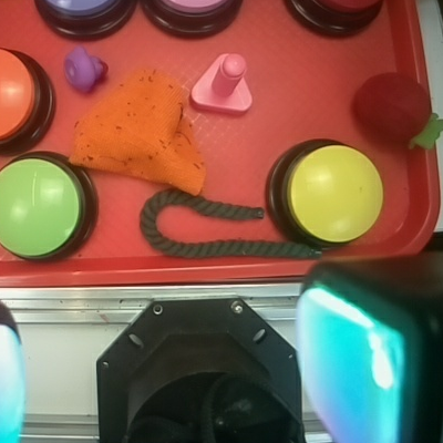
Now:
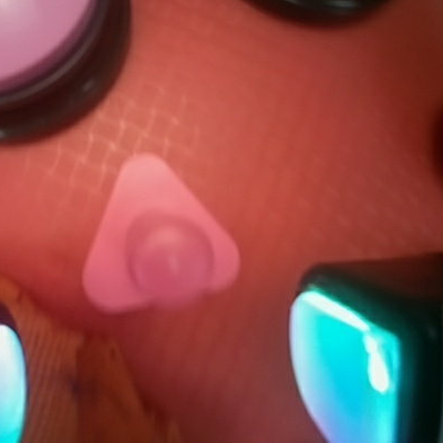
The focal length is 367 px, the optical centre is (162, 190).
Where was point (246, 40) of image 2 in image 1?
[285, 30]
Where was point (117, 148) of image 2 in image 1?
[218, 53]
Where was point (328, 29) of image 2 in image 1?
[323, 37]
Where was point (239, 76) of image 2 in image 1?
[277, 43]
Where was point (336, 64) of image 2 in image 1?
[320, 53]
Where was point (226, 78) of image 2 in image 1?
[271, 42]
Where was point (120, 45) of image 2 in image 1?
[233, 14]
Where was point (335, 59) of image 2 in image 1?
[321, 50]
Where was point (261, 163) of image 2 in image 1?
[273, 80]
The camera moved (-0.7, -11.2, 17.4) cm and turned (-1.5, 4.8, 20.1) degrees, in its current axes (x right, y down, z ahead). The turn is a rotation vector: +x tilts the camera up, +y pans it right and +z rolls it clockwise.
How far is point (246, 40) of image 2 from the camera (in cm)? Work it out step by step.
Match in image 1: (285, 30)
Lens distortion: small
With the camera's turn undone = (285, 30) rotated by (1.5, -4.8, -20.1) degrees = (190, -6)
Parallax in x = 190 - 246 = -56 px
Pixels from centre = 190 - 162 = 28 px
Depth = (focal length * move right - pixels from centre * move ahead) / parallax = (367 * (-0.7) - 28 * 17.4) / (-56) = (-256.9 - 487.2) / (-56) = -744.1 / (-56) = 13.3 cm
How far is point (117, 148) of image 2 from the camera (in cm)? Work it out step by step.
Match in image 1: (218, 53)
Lens distortion: small
With the camera's turn undone = (218, 53) rotated by (1.5, -4.8, -20.1) degrees = (136, 37)
Parallax in y = 37 - 148 = -111 px
Pixels from centre = 37 - 190 = -153 px
Depth = (focal length * move down - pixels from centre * move ahead) / parallax = (367 * (-11.2) - (-153) * 17.4) / (-111) = (-4110.4 - (-2662.2)) / (-111) = -1448.2 / (-111) = 13.0 cm
